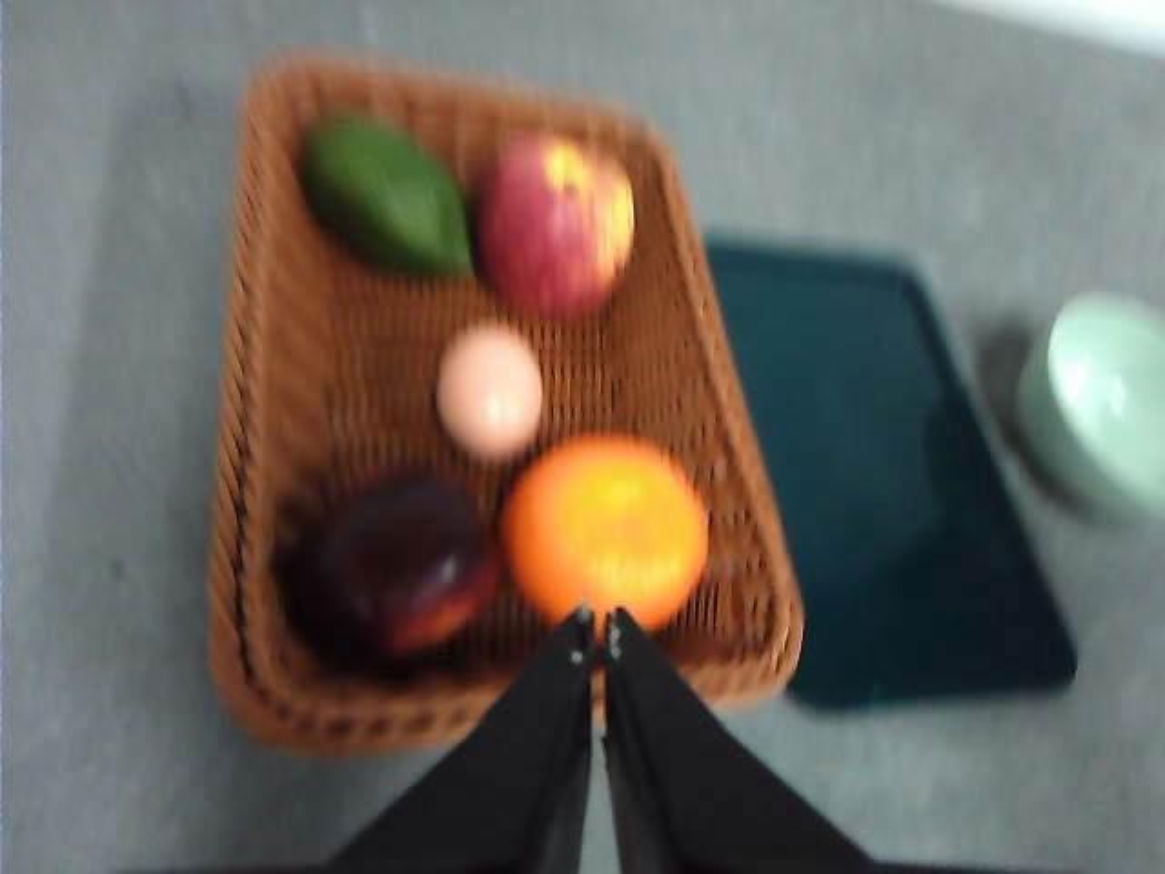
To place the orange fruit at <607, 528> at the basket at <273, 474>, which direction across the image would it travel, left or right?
Left
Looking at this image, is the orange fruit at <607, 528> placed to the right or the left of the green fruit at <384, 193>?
Right
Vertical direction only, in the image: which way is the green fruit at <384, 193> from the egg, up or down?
Up
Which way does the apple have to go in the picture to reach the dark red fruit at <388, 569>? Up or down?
Down
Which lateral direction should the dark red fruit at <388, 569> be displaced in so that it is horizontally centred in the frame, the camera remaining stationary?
Right
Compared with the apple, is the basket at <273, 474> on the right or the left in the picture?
Left
